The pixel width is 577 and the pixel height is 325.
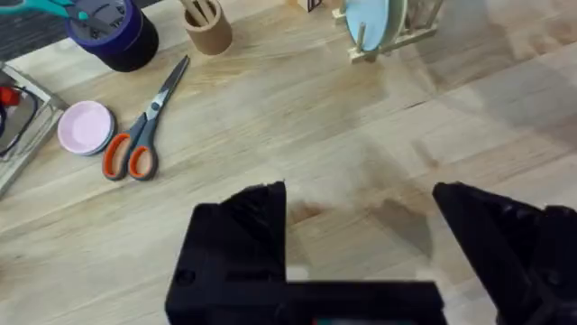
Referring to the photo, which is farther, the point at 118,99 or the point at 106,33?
the point at 118,99

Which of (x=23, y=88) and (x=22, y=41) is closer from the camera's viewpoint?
(x=23, y=88)

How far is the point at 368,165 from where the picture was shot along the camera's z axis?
43.7 cm

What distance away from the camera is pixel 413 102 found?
450 millimetres

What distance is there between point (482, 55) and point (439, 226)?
0.246 metres

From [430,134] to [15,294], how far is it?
23.57 inches

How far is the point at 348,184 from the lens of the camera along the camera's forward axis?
0.434 metres

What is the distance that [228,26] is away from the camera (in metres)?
0.480

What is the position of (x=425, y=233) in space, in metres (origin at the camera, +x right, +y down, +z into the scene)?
(0.174, 0.084, 0.411)

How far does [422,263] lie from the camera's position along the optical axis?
1.324ft

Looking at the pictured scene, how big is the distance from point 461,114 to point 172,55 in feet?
1.398

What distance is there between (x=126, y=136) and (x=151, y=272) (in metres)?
0.192

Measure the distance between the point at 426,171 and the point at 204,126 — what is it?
0.311 m

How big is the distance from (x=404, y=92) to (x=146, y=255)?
1.360 ft

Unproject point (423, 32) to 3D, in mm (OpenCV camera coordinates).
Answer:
(190, -184, 454)

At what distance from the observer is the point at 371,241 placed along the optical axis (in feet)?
1.361

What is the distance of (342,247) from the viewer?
417mm

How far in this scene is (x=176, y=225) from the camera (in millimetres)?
444

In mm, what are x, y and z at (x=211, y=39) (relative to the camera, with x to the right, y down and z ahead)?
(-105, -178, 463)

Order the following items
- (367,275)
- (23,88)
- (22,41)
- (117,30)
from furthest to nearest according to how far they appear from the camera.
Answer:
(22,41) > (23,88) > (117,30) > (367,275)

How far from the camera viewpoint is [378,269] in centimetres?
40.7

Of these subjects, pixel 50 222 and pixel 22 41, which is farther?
pixel 22 41

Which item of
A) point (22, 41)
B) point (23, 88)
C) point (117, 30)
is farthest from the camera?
point (22, 41)
